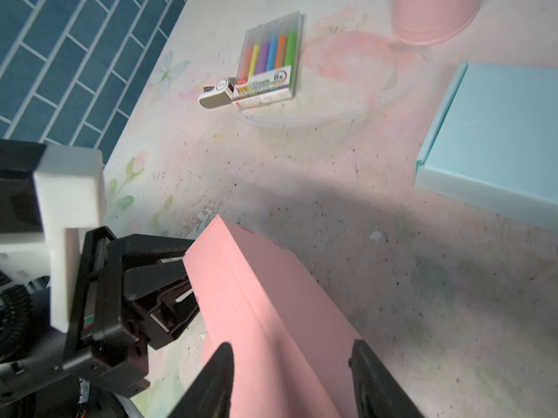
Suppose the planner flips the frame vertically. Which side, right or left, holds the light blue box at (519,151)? right
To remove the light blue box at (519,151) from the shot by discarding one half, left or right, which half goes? right
